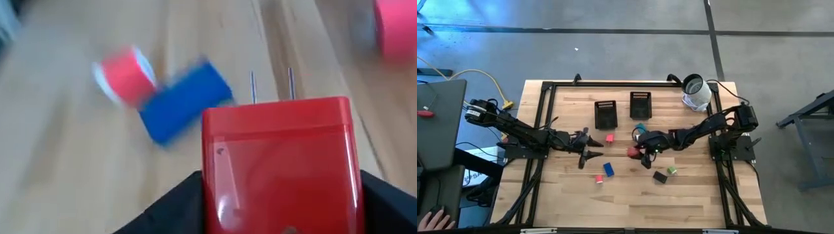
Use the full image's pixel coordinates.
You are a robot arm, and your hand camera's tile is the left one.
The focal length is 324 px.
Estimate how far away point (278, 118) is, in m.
0.095
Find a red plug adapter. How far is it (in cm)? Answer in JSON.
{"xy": [281, 196], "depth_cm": 8.9}
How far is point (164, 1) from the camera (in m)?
0.336
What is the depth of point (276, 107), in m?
0.096
